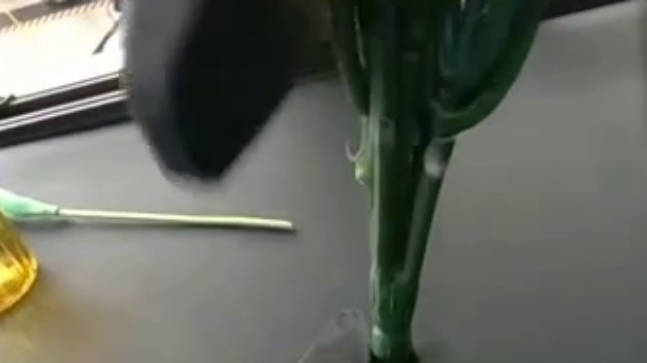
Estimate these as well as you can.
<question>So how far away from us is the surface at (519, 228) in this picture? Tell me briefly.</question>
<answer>Relative to the camera, the surface at (519, 228) sits at a depth of 30 centimeters.</answer>
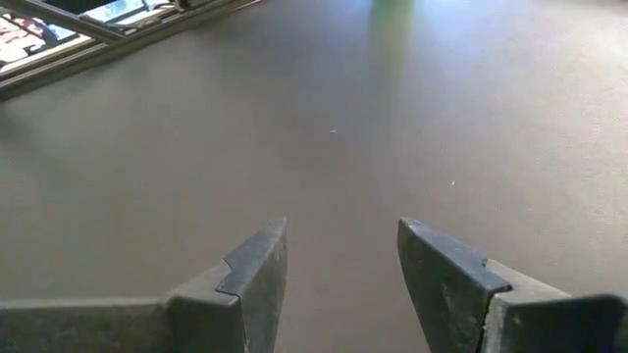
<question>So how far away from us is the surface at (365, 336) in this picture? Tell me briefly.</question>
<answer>Relative to the camera, the surface at (365, 336) sits at a depth of 16 centimeters.</answer>
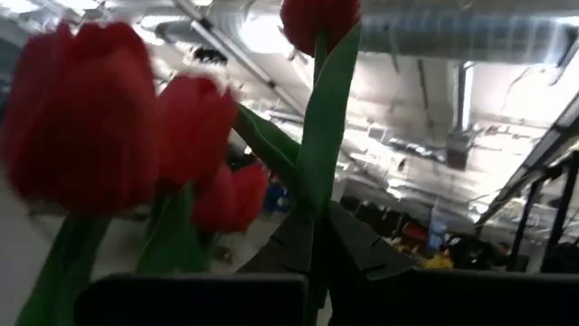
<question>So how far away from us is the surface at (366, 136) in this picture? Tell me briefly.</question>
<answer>Relative to the camera, the surface at (366, 136) sits at a depth of 501 centimeters.</answer>
